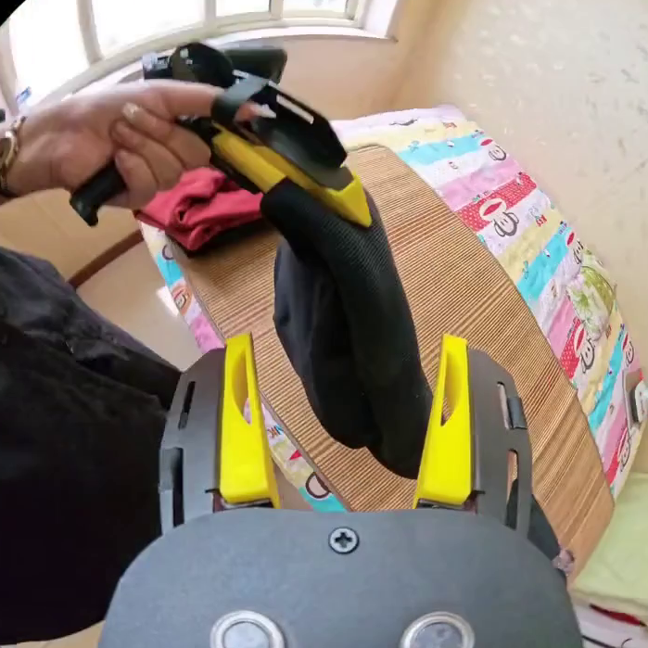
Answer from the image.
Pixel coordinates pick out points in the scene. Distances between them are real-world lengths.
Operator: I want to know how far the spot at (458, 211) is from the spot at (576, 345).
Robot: About 68 cm
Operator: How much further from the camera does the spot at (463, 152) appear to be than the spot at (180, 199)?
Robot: About 42 cm
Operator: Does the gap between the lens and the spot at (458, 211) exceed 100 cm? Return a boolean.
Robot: False
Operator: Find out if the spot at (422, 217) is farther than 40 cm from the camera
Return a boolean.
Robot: True
